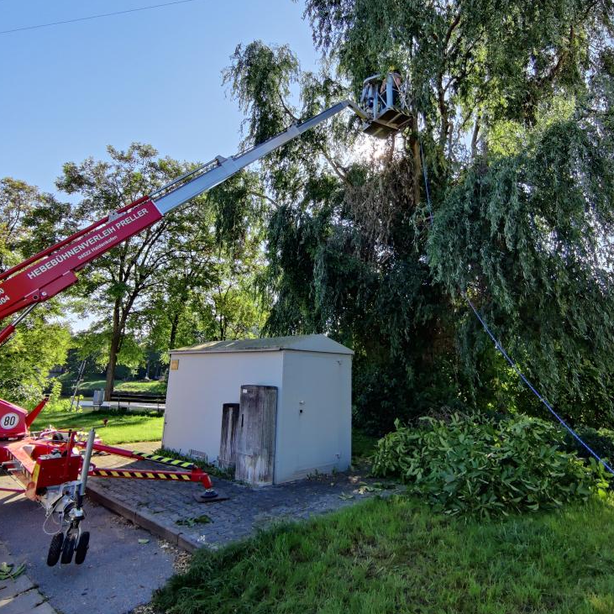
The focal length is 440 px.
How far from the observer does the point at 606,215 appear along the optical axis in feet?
22.8

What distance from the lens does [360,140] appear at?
10725 millimetres

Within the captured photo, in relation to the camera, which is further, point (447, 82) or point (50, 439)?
point (447, 82)

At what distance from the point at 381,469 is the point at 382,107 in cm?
692

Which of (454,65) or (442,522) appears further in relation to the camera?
(454,65)

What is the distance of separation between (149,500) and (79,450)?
1315 millimetres

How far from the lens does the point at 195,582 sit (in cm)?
403

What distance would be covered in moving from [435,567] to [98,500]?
476 centimetres

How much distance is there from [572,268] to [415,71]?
196 inches

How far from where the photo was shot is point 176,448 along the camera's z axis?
9.28 metres

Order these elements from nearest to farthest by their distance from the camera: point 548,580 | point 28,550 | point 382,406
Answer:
point 548,580 < point 28,550 < point 382,406

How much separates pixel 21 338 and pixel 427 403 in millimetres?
11712

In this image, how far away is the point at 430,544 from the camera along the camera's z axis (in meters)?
4.77

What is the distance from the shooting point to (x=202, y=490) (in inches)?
273

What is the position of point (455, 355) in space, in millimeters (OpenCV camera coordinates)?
(3386, 1046, 10212)

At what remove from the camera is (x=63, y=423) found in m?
15.3

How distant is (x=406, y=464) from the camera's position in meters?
7.53

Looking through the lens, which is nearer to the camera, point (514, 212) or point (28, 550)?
point (28, 550)

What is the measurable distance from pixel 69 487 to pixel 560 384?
322 inches

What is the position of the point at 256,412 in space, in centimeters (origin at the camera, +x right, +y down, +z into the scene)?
(-80, 166, 752)

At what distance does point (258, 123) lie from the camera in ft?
35.1

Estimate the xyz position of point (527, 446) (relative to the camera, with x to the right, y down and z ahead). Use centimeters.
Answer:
(302, 186, 630)

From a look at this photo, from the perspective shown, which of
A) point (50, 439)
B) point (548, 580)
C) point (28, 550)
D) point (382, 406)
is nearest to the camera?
point (548, 580)
